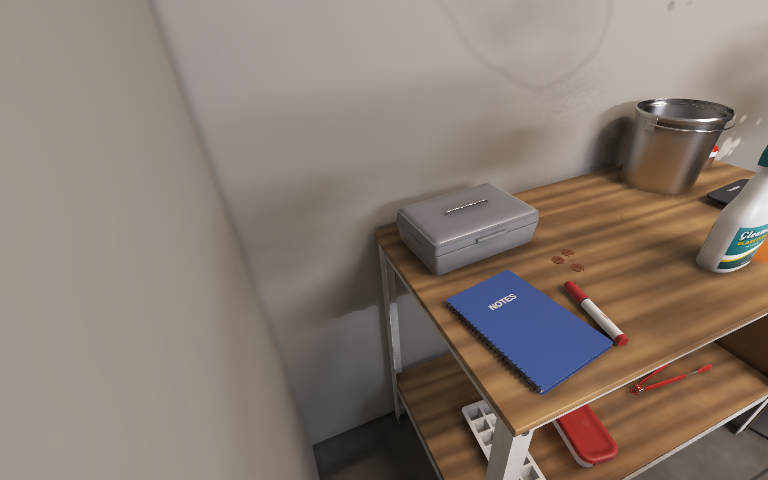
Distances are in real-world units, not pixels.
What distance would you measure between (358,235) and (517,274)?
366mm

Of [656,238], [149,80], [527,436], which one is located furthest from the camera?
[656,238]

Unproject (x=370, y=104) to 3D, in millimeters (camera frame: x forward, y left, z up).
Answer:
(708, 27, 267)

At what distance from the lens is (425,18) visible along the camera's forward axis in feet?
2.185

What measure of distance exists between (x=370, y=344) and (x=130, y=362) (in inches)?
36.64

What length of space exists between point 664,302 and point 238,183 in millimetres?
786

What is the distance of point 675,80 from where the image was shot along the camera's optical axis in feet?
3.236

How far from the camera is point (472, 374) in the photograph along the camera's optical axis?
523mm

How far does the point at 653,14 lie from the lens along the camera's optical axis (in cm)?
85.0

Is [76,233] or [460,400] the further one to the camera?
[460,400]

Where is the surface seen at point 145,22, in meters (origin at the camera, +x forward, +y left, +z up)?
(0.442, 0.294, 0.268)

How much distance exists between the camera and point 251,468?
1.140ft

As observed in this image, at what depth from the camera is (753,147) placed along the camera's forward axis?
1304 millimetres

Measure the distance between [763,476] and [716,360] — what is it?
33.6cm

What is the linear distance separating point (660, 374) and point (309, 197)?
3.776ft

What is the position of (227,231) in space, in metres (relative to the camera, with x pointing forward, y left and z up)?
(0.641, 0.280, 0.015)

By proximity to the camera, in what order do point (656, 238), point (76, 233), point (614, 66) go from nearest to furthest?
point (76, 233)
point (656, 238)
point (614, 66)

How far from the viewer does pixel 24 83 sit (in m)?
0.154

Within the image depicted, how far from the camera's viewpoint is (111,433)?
0.478 feet

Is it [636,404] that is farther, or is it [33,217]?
[636,404]

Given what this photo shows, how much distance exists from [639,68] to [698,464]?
1.169 metres

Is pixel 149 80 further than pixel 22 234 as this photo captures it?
Yes

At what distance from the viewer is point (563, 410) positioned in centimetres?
46.9
